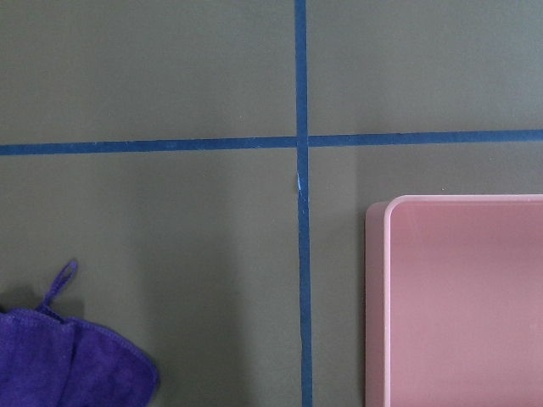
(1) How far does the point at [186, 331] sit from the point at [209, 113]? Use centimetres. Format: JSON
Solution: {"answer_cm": 20.6}
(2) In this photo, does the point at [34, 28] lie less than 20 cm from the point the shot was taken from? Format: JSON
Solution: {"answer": false}
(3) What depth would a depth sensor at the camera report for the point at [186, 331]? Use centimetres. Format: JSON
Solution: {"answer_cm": 37.0}
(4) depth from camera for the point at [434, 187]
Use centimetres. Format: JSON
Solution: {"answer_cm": 35.8}
